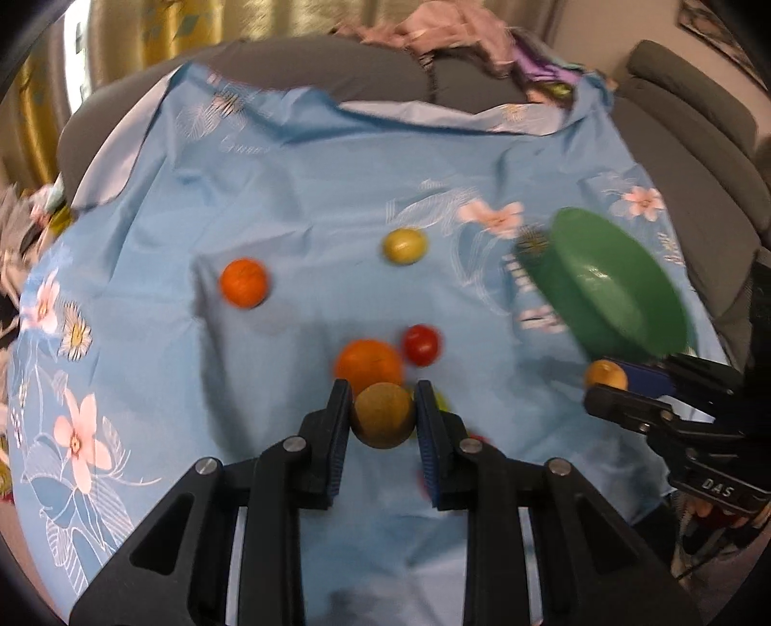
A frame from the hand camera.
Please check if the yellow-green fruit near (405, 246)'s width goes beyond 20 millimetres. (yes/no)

yes

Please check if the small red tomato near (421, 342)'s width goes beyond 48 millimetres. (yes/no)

no

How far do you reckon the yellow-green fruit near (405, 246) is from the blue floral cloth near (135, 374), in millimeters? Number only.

268

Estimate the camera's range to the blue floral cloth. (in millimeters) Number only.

173

